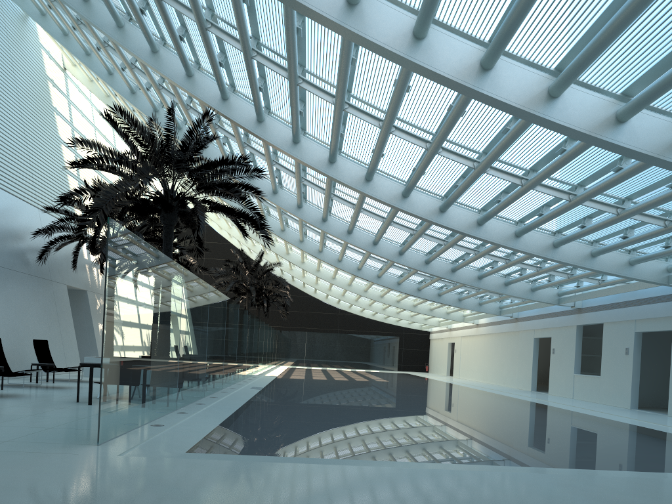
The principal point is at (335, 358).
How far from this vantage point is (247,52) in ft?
33.6

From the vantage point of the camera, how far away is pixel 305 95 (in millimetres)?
11627

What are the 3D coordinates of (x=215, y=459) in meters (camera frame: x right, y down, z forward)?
(-1.32, 1.11, 6.28)

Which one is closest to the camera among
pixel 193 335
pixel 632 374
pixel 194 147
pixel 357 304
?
pixel 193 335

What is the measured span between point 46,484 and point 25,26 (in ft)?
76.8

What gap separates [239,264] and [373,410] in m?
21.0

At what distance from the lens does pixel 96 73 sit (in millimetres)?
19102

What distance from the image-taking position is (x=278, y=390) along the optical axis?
17.5 metres

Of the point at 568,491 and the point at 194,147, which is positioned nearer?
the point at 568,491

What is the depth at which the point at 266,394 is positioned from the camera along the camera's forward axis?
16.0 meters

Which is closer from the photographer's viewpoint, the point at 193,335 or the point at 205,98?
the point at 193,335

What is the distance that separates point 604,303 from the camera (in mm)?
18479

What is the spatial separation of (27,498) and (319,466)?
2771 millimetres

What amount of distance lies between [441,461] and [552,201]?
7.47 metres

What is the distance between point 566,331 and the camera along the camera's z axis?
2112 cm

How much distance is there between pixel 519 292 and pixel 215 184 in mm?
11166

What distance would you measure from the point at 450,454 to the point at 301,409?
5220 millimetres

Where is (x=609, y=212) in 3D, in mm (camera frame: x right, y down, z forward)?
(5172, -2766, 10825)

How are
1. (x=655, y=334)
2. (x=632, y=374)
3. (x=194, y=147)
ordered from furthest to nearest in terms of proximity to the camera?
(x=655, y=334) → (x=632, y=374) → (x=194, y=147)

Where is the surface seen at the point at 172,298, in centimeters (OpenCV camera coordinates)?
(-281, -102, 981)

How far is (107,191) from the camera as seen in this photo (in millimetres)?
12248

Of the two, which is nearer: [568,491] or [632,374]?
[568,491]

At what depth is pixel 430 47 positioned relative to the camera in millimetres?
7371
